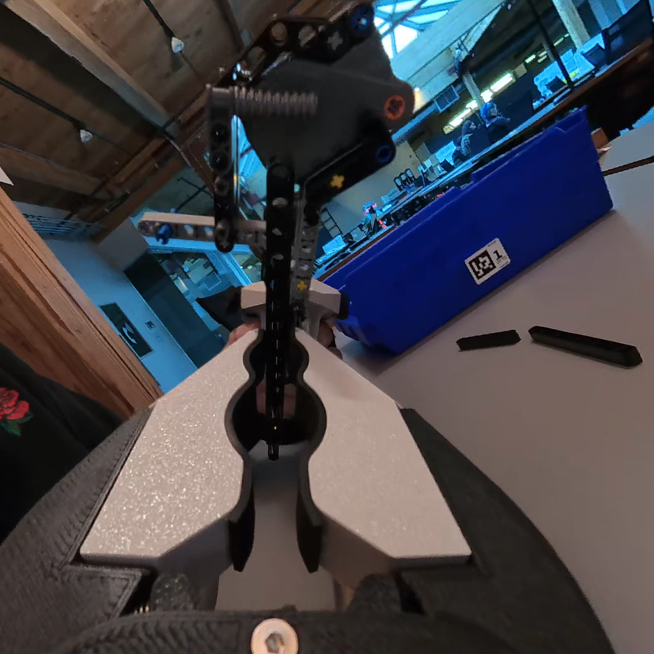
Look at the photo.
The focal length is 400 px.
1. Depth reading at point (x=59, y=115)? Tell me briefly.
The camera is 3.683 m from point (x=59, y=115).
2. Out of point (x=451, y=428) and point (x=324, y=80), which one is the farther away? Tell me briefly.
Looks like point (x=451, y=428).
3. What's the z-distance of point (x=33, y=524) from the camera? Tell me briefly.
Estimated at 0.059 m.
